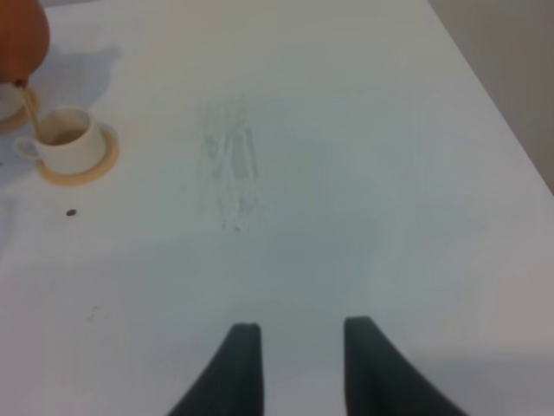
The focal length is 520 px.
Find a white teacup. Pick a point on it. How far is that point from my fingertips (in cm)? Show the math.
Where the fingertips would meet: pixel (295, 345), depth ~ 12.0 cm
White teacup: pixel (70, 147), depth ~ 44.0 cm
Ahead = object depth - fingertip depth = 44.0 - 12.0 = 32.0 cm
Right of the fingertips ~ -17.6 cm
Down from the fingertips ~ -8.4 cm
Distance = sqrt(ahead**2 + right**2 + down**2) = sqrt(32.0**2 + (-17.6)**2 + (-8.4)**2) = 37.5 cm
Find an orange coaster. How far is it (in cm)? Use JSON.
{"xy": [102, 168], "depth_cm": 47.8}
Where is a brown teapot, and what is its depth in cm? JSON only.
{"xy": [23, 23], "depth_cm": 40.0}
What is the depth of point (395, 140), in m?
0.496
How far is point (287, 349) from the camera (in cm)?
36.8
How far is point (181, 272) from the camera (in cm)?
41.1
